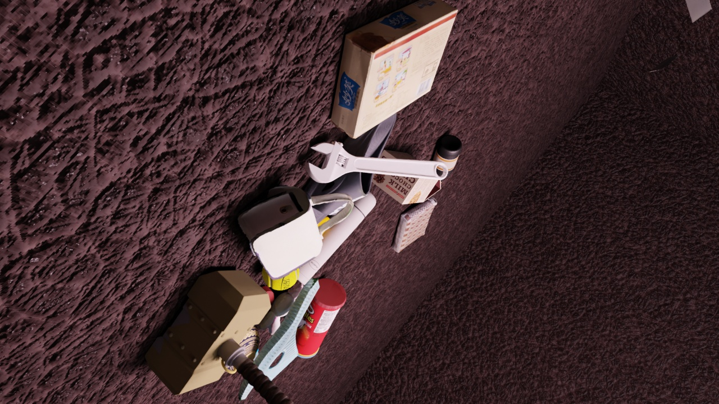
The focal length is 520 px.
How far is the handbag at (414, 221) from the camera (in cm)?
152.9
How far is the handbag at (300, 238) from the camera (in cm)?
81.3
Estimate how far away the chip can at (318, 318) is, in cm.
125.9
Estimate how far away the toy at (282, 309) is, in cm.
108.3
